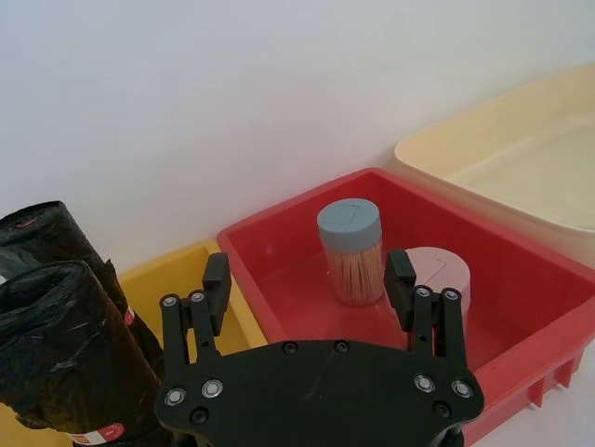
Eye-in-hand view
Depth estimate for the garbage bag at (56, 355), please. Roughly 13.8 cm.
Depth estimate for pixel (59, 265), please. Roughly 15.4 cm.
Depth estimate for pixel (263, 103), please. Roughly 32.8 cm.
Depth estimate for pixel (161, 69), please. Roughly 28.0 cm.
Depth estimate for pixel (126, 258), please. Roughly 31.1 cm.
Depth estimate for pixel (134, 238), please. Roughly 30.9 cm.
